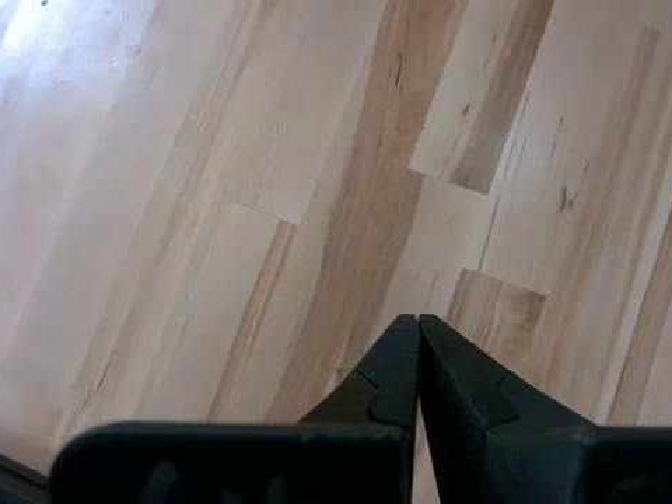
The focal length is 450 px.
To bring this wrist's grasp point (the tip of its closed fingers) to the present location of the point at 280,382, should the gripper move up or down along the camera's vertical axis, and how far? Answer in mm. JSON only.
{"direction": "down", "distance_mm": 48}

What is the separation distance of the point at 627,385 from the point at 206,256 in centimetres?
22.6

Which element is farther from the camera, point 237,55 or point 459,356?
point 237,55

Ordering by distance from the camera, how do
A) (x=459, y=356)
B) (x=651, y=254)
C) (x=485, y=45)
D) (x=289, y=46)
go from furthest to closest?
1. (x=289, y=46)
2. (x=485, y=45)
3. (x=651, y=254)
4. (x=459, y=356)

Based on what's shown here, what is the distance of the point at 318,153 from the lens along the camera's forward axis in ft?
0.82

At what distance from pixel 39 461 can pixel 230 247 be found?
0.509 ft

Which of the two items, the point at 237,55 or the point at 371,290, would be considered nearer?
the point at 371,290

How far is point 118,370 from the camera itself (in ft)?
0.84

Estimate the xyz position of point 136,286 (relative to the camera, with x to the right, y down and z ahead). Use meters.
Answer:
(-0.110, 0.019, 0.262)

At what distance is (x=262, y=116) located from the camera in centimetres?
26.1

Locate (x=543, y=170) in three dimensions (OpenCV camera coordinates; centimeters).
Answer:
(10.8, -4.3, 22.6)

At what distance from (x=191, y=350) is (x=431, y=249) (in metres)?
0.14

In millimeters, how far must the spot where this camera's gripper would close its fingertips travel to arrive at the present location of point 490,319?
128

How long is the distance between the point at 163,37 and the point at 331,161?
0.13 metres

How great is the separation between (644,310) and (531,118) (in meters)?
0.11

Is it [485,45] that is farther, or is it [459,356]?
[485,45]

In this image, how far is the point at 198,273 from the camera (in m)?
0.26

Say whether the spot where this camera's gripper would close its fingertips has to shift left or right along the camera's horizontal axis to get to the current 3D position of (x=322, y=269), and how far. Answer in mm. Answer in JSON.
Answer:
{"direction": "left", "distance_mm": 27}

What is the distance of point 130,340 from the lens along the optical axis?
0.848ft

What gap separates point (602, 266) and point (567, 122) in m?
0.08

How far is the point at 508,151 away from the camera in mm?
231

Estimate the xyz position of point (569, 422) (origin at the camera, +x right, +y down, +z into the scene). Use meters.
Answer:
(0.031, 0.023, 0.057)

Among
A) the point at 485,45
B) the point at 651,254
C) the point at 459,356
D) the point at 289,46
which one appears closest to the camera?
the point at 459,356

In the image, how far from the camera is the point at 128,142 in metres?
0.28

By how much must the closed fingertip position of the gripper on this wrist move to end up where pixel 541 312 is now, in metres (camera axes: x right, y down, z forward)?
(0.082, 0.010, 0.109)

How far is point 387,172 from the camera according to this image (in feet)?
0.80

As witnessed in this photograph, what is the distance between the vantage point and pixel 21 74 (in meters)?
0.30
